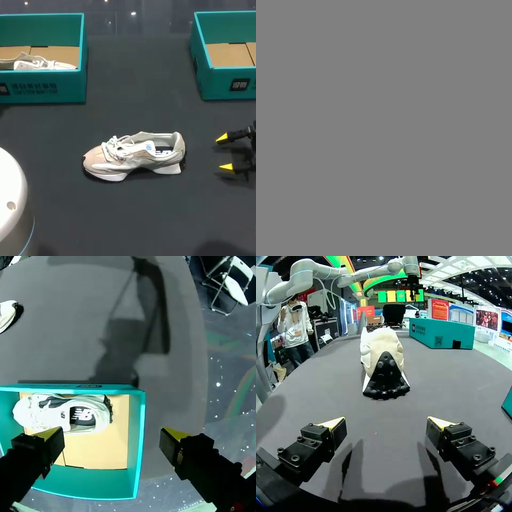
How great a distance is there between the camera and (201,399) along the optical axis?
1.382 ft

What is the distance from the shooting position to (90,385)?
13.22 inches

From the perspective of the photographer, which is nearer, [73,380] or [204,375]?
[73,380]

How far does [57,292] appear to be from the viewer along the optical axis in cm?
32.6

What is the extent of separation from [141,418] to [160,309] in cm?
34.4

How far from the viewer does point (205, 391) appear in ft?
1.38

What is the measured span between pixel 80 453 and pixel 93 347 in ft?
1.07

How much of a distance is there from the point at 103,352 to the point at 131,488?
1.276 ft

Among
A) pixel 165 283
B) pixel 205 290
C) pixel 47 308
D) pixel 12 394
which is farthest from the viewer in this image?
pixel 205 290

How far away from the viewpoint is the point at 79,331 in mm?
350

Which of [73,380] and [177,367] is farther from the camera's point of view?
[177,367]

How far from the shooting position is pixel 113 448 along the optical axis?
0.38 metres

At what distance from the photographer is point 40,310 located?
0.32 metres

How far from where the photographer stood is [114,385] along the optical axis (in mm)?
326

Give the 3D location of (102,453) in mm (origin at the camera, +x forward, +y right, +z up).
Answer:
(374, -78, -221)

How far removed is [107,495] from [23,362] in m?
0.47

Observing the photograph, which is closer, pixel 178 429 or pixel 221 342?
pixel 178 429

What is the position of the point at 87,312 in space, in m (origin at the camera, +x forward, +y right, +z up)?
(0.349, -0.116, 0.215)

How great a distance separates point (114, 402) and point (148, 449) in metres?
0.20

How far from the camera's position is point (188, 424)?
418mm

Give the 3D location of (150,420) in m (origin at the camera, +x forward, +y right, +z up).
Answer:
(0.396, 0.070, -0.112)

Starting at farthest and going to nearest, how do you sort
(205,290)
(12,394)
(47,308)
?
1. (205,290)
2. (47,308)
3. (12,394)

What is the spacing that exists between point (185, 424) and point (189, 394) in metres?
0.10
